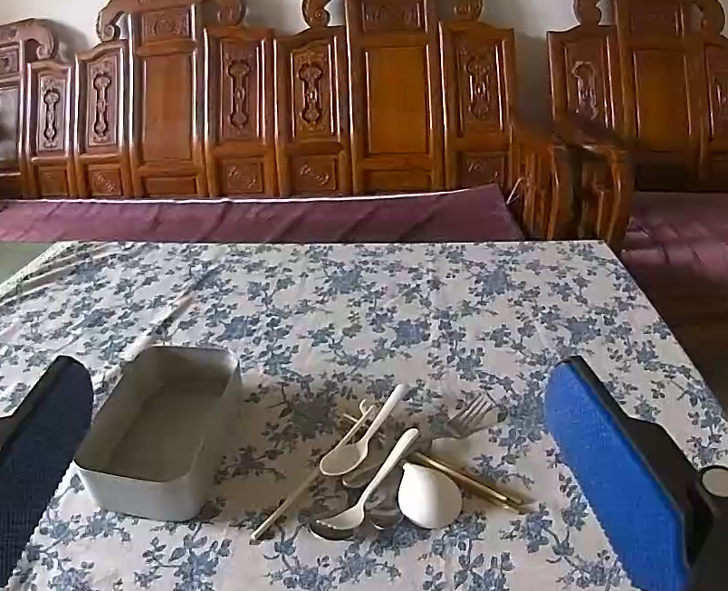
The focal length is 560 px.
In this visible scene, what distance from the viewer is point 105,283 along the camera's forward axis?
2.859 feet

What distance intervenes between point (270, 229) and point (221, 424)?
863mm

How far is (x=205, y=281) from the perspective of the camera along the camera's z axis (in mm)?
879

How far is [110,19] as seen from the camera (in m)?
1.51

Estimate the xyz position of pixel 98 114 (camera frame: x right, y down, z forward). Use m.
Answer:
(-0.875, -0.577, 1.616)

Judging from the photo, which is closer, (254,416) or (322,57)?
(254,416)

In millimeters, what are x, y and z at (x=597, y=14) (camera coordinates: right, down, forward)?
(707, -794, 1385)

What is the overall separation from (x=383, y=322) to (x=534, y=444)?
291mm

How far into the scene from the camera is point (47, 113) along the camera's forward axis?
1.63 meters

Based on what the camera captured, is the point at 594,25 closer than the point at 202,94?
Yes

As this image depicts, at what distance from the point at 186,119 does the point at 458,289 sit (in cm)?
114.8

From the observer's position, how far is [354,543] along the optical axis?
44.2cm

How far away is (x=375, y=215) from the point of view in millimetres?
1403

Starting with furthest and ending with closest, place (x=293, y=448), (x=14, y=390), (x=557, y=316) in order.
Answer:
(x=557, y=316) → (x=14, y=390) → (x=293, y=448)

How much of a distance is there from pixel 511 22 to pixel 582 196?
0.62 metres

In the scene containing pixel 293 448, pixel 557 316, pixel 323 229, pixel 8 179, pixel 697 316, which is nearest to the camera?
pixel 293 448

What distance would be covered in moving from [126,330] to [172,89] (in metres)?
1.10

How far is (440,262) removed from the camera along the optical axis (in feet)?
3.00

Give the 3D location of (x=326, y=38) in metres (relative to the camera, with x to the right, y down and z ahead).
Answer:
(-0.102, -0.739, 1.487)

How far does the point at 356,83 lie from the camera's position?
1.51 meters

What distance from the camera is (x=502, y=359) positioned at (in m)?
0.67

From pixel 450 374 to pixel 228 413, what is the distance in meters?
0.26

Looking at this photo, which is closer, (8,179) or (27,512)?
(27,512)
